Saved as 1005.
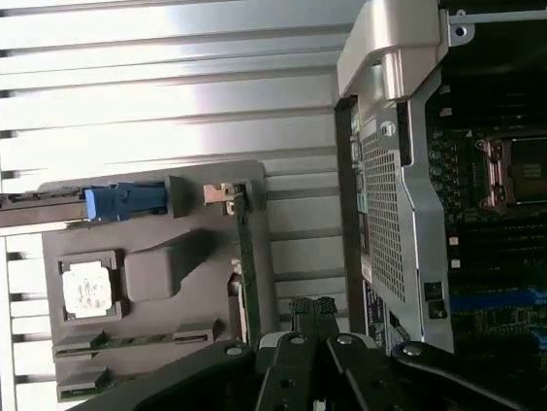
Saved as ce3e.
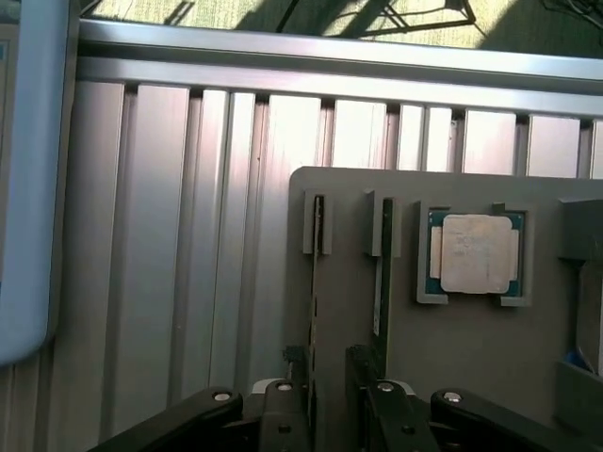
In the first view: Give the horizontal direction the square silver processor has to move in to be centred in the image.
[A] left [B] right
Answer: [B] right
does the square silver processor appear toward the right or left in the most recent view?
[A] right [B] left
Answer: [A] right
